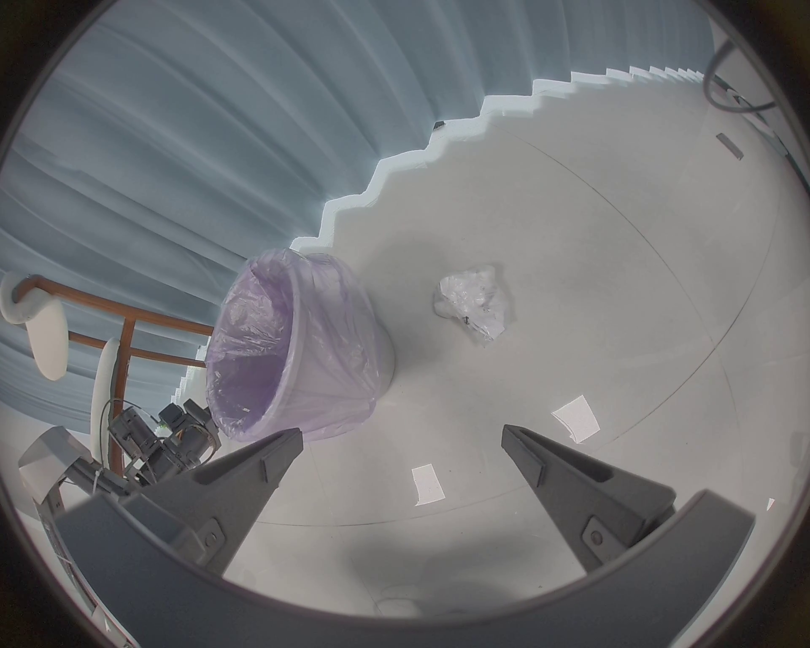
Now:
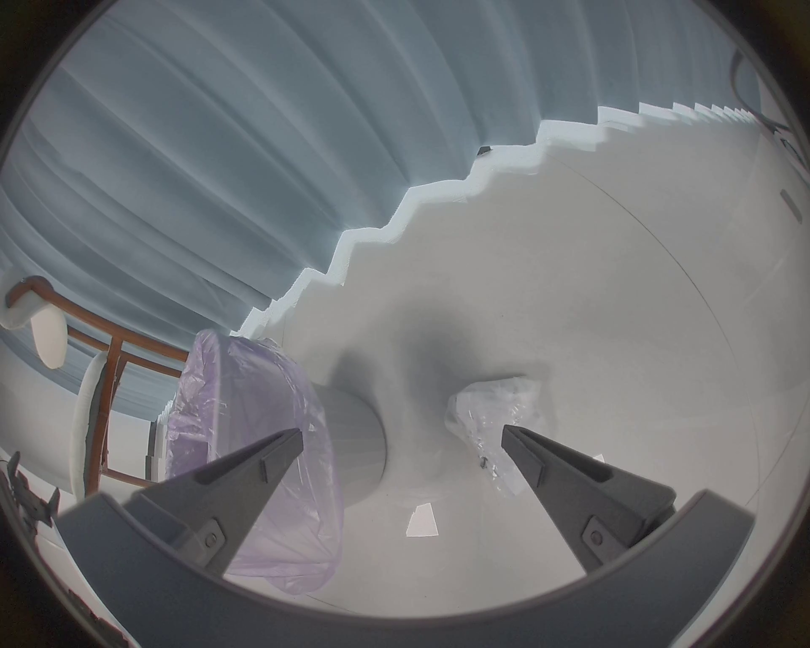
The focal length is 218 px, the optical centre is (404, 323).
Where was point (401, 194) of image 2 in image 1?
[374, 166]
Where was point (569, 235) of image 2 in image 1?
[507, 180]
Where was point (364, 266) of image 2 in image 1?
[350, 226]
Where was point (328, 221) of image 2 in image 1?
[313, 194]
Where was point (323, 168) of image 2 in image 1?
[312, 148]
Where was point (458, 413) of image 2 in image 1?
[442, 292]
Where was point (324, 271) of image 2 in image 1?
[316, 235]
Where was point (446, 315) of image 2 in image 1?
[423, 246]
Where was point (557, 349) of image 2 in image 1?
[505, 253]
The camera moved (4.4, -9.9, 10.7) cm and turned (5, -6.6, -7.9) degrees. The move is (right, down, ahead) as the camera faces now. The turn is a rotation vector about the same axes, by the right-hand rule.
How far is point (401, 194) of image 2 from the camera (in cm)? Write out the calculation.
Same point in image 1: (374, 166)
Lens distortion: too large to triangulate
Estimated depth: about 47.9 cm
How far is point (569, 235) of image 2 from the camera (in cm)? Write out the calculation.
Same point in image 1: (507, 180)
Lens distortion: too large to triangulate
Estimated depth: about 28.0 cm
